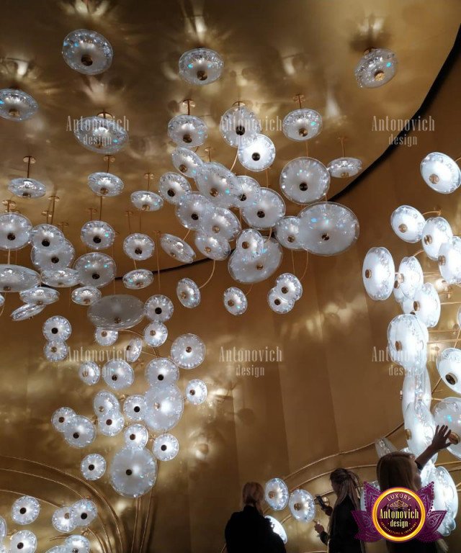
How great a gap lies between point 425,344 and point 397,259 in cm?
172

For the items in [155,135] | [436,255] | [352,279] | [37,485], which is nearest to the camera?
[436,255]

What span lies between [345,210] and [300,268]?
2.62 metres

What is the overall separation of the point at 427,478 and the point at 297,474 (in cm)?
259

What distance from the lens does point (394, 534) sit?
1.90 meters

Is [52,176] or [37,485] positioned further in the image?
[37,485]

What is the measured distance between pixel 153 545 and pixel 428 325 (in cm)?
440

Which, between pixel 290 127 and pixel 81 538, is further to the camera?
pixel 81 538

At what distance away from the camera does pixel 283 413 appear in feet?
17.6

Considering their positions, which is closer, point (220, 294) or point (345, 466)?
point (345, 466)

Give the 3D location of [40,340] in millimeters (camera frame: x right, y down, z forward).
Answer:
(-2429, 825, 6398)

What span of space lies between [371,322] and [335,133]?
173 centimetres

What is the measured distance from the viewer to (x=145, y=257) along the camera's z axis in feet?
14.2

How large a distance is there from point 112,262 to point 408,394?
7.44 ft

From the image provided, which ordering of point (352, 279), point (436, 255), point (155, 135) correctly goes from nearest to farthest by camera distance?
point (436, 255)
point (155, 135)
point (352, 279)

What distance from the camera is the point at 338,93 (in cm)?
379

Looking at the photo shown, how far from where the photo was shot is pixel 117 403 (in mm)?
5410

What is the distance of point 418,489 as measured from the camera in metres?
2.06

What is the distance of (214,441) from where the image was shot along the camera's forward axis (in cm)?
581

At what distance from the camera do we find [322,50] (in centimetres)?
337

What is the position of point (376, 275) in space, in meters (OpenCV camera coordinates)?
(0.94, -0.01, 3.21)

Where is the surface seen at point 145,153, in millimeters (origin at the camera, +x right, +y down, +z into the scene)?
(-746, -1074, 4371)

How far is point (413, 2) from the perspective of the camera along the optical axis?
3.07 metres
